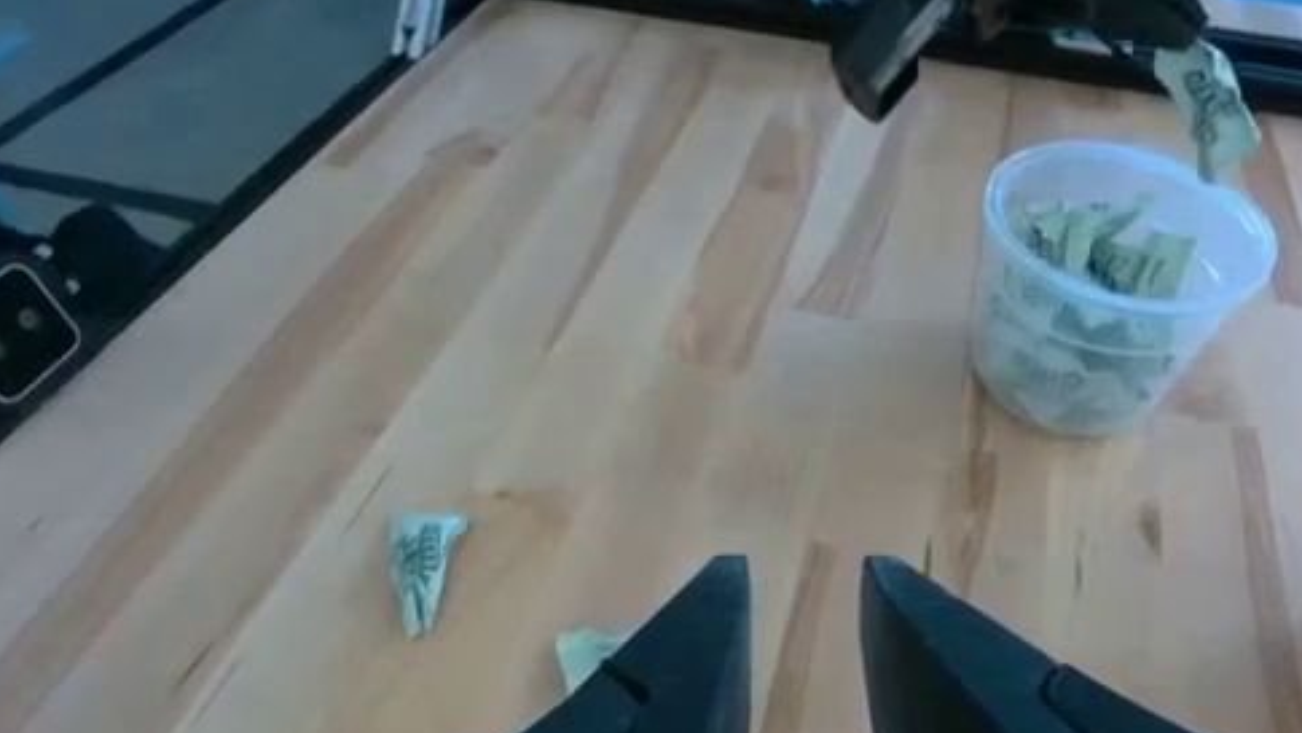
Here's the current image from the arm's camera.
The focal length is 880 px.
**If the translucent cup swapped spots with whatever lies at the centre of the frame, would the translucent cup head right or left?**
left

**Would the centre of the photo get closer to the translucent cup if the translucent cup were nudged slightly rightward?**
no

